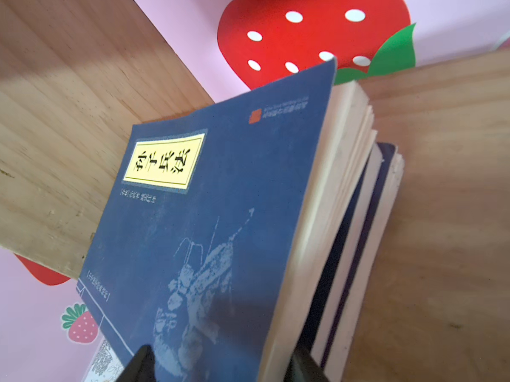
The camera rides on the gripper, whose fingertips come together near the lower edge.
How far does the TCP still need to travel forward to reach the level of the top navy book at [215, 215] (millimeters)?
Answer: 47 mm
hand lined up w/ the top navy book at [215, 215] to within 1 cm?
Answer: nope
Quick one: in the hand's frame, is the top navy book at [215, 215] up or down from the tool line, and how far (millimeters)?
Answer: 25 mm up
